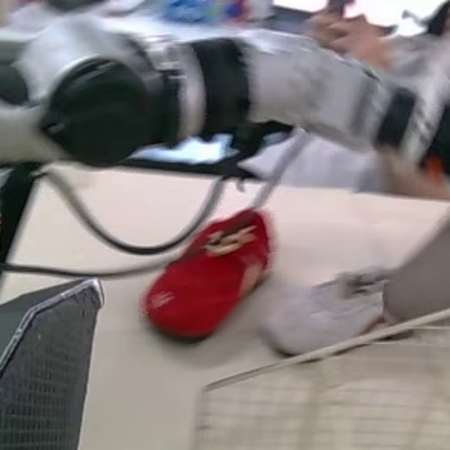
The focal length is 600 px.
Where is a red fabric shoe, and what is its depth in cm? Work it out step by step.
Location: (197, 292)
Edges: (187, 250), (240, 301)
Apparent size = sqrt((240 - 187)**2 + (301 - 250)**2) = 74 px
Physical size ~ 6.8 cm
Distance = focal length * physical size / apparent size = 600 * 6.8 / 74 = 55.1 cm
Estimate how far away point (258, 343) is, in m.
0.522
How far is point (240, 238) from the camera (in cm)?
53.4
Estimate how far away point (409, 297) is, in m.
0.499
